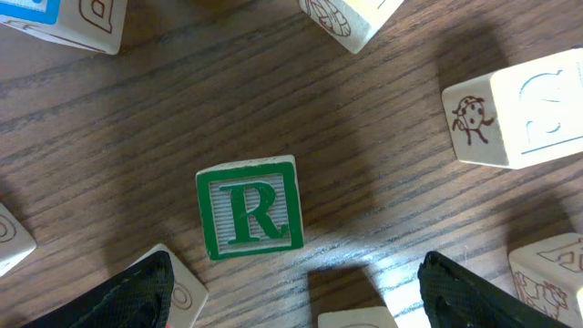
For someone opposite the camera, to bring the green-marked cube at pixel (248, 189) closer to the wooden cube at pixel (513, 109), should I say move it to your left or right?
Answer:
Left
Pick the item nearer the photo's right edge: the green-marked cube at pixel (248, 189) or the wooden cube at pixel (513, 109)?
Answer:
The wooden cube
